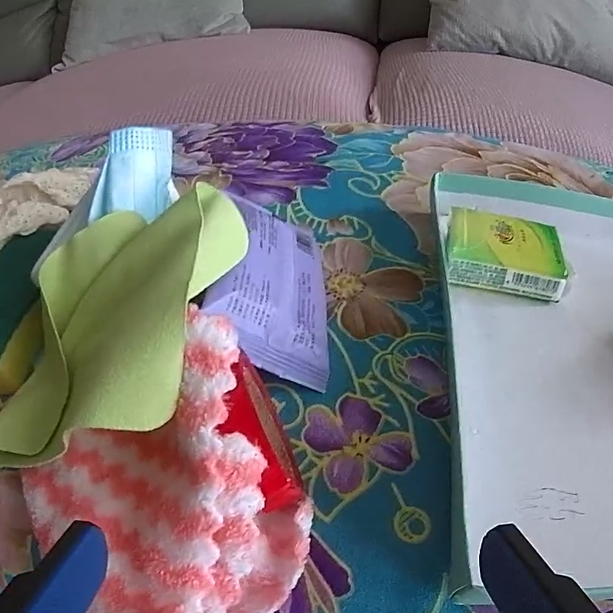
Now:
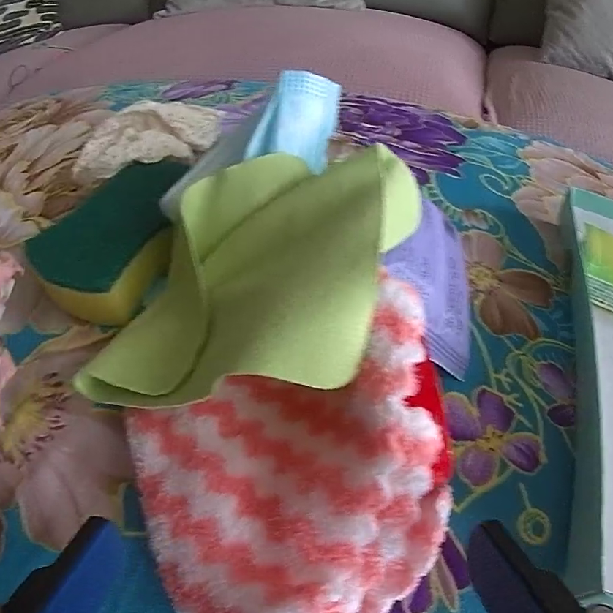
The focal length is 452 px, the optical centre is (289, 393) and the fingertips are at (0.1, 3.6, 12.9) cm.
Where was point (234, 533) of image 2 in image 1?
[107, 568]
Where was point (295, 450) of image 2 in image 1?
[149, 487]
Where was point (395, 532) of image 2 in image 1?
[241, 550]
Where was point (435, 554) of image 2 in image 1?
[303, 566]
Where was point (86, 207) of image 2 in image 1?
out of view
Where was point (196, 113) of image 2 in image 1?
[69, 175]
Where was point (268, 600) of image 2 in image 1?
out of view
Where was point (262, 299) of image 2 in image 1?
[100, 355]
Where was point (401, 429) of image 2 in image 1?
[217, 456]
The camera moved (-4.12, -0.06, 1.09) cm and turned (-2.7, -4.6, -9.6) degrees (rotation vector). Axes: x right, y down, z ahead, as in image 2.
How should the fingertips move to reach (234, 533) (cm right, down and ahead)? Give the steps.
Match in image 1: (107, 568)
Lens distortion: too large to triangulate
Estimated depth ≈ 12.9 cm
Right of the camera ≈ -1.6 cm
Down from the camera ≈ 4.2 cm
Offset = (right, down, depth) − fingertips = (-1.6, 4.2, 12.9) − (0.1, 3.6, 12.9) = (-1.7, 0.6, 0.0) cm
Between the fingers? yes
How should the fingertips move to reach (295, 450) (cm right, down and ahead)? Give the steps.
Match in image 1: (149, 487)
Lens distortion: small
With the camera's turn undone = (149, 487) rotated by (2.7, 4.6, 9.6) degrees = (177, 442)
Disparity in x = 177 − 295 = -118 px
Pixels from centre = 177 − 289 = -112 px
Depth = (focal length × move right − pixels from centre × move ahead) ÷ disparity = (452 × (-4.12) − (-112) × 1.09) ÷ (-118) = (-1862.24 − (-122.08)) ÷ (-118) = -1740.16 ÷ (-118) = 14.7 cm
Right of the camera = (x − centre x) × depth ÷ focal length = (295 − 289) × 14.7 ÷ 452 = 0.2 cm
Down from the camera = (y − centre y) × depth ÷ focal length = (450 − 393) × 14.7 ÷ 452 = 1.9 cm
Offset = (right, down, depth) − fingertips = (0.2, 1.9, 14.7) − (0.1, 3.6, 12.9) = (0.1, -1.7, 1.8) cm
Between the fingers? no
